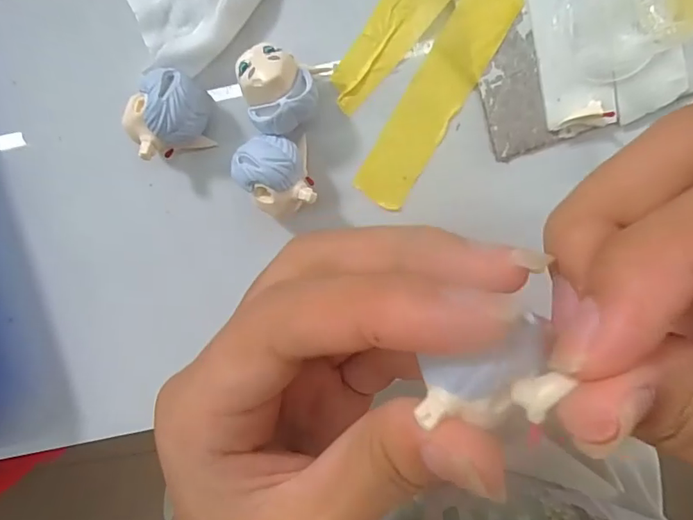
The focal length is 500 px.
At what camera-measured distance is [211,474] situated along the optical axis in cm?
10.8

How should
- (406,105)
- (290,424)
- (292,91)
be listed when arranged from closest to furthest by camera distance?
(290,424) → (292,91) → (406,105)

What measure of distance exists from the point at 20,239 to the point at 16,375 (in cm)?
5.5

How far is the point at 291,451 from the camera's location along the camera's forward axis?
129 millimetres

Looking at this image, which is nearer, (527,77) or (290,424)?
(290,424)

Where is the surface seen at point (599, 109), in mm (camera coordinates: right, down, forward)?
(84, -50, 173)

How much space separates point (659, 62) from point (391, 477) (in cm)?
16.4

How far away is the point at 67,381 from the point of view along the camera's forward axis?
188mm

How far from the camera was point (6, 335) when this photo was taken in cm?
17.9

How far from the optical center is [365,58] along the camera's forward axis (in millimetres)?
172

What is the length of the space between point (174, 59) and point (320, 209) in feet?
0.229

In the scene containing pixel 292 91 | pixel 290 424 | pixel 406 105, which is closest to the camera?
pixel 290 424

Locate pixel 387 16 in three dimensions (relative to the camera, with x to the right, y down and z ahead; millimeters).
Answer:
(14, -83, 170)

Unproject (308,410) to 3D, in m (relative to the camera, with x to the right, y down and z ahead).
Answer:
(-0.010, 0.040, 0.131)

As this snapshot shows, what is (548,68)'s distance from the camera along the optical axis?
0.173 meters

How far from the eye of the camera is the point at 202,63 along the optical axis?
0.162 metres

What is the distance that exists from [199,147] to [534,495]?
0.699 ft

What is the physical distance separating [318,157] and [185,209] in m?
0.052

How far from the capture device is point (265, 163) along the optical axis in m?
0.154

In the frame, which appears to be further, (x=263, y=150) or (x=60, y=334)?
(x=60, y=334)

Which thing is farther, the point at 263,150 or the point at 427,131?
the point at 427,131

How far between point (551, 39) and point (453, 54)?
0.032m

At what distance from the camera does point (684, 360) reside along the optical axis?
8.9 cm
